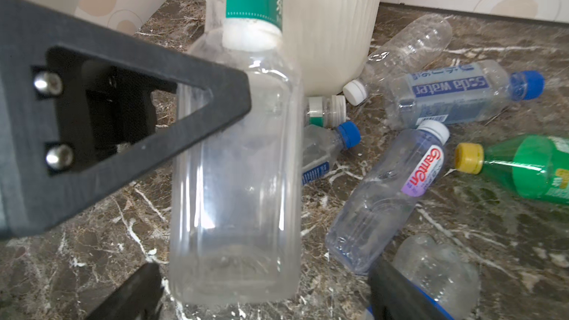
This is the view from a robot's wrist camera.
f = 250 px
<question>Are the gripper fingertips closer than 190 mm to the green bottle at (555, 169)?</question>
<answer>No</answer>
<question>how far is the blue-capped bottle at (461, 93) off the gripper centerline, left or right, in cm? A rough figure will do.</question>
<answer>Around 23 cm to the right.</answer>
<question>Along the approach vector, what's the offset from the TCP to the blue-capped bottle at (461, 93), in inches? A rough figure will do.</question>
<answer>8 in.</answer>
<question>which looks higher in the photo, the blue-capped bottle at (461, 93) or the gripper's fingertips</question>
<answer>The blue-capped bottle at (461, 93) is higher in the photo.</answer>
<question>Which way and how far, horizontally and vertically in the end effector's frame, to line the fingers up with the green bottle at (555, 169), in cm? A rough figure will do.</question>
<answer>Move the gripper 26 cm to the right and 4 cm down.</answer>
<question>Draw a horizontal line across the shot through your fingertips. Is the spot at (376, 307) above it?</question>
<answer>No.</answer>
